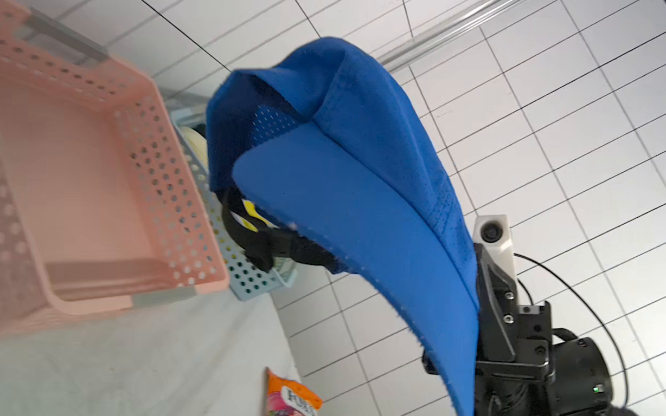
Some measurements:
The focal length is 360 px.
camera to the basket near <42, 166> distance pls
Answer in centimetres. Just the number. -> 46.8
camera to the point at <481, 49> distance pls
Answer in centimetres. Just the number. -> 71.8
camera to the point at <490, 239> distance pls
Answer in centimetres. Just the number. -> 30.0
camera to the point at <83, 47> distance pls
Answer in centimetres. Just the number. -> 48.4
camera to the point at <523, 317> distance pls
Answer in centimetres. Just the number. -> 25.0
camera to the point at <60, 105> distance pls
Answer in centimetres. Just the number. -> 52.3
